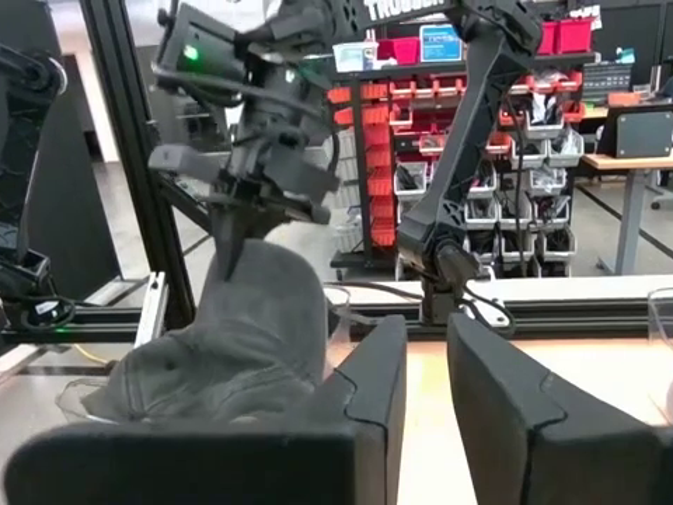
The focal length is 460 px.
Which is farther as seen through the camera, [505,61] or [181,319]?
[181,319]

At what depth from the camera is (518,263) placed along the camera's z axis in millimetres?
2135

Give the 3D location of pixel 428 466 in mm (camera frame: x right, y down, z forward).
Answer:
(82, 189, 387)

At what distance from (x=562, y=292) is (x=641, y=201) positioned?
1.975m

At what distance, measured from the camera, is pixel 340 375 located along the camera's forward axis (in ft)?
0.235

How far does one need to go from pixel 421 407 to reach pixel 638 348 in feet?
0.919

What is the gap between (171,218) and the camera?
0.614m

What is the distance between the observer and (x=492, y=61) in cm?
48.2

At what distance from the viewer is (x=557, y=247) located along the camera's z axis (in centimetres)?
214.9

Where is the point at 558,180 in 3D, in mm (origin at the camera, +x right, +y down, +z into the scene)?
(1023, -333, 1961)

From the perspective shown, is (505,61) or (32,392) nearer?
(505,61)

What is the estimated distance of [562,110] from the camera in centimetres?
193.5

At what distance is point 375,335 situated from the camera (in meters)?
0.088

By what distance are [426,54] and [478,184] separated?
0.634m

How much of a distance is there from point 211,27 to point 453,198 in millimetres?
314

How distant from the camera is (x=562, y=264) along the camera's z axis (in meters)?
2.150

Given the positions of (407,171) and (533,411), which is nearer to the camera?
(533,411)
